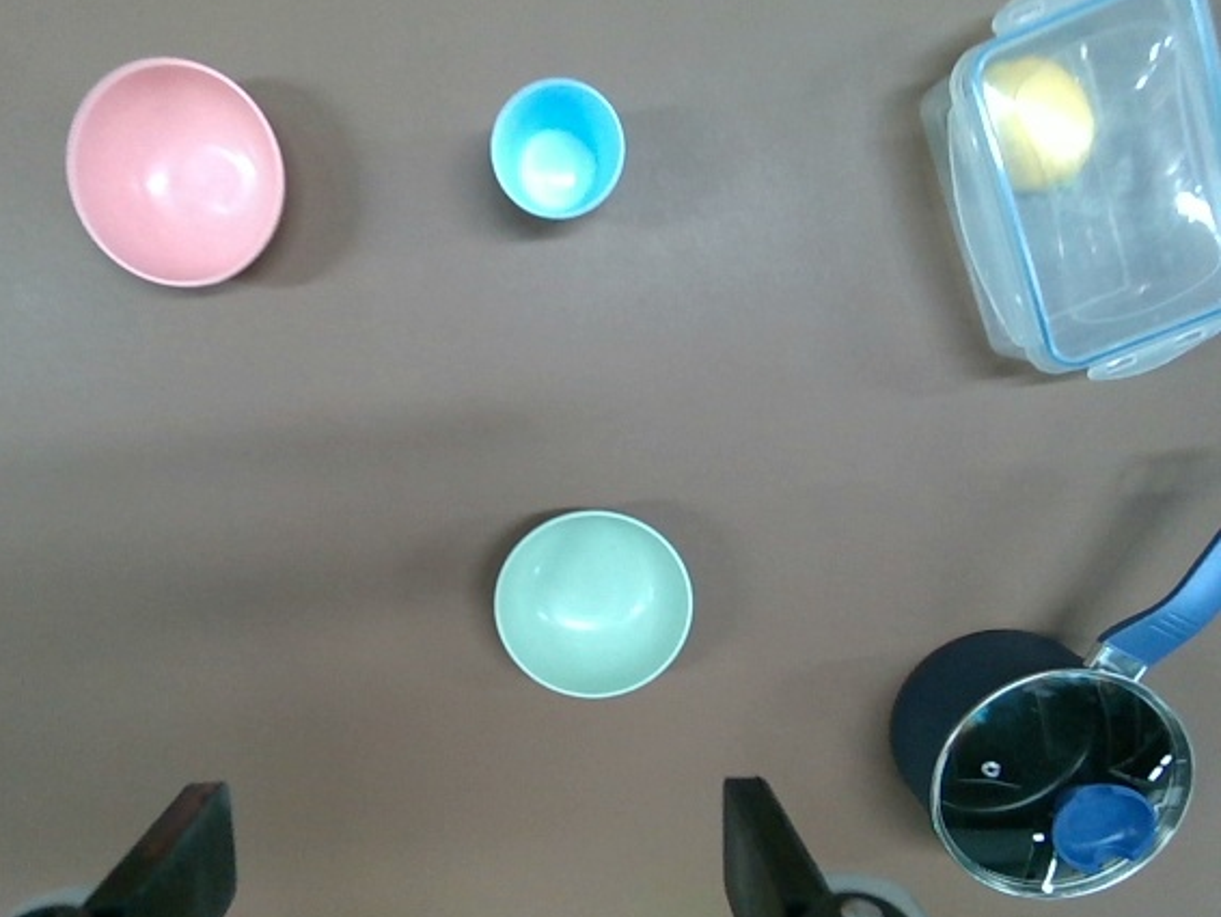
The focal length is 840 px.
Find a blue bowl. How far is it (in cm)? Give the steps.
Pixel: (557, 132)
Edge pixels: (490, 148), (624, 148)
Span in the image = 624 − 490 = 134 px
Real span ≈ 8.3 cm
Distance from the camera = focal length × real span ÷ span in the image = 840 × 8.3 ÷ 134 = 52.0 cm
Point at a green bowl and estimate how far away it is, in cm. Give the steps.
Pixel: (596, 592)
Edge pixels: (526, 537), (662, 673)
Span in the image = √((662 − 526)² + (673 − 537)²) = 192 px
Real span ≈ 13.8 cm
Distance from the camera = focal length × real span ÷ span in the image = 840 × 13.8 ÷ 192 = 60.4 cm
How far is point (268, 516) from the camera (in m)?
0.614
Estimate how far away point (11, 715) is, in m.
0.654
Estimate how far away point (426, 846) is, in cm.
67.1
